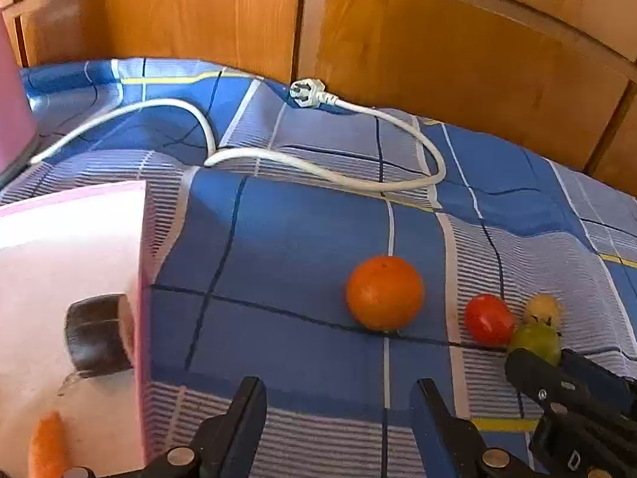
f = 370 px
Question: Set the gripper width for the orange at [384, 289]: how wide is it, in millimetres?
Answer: 38 mm

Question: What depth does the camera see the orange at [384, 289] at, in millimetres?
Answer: 172 mm

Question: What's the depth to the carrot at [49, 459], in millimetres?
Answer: 99 mm

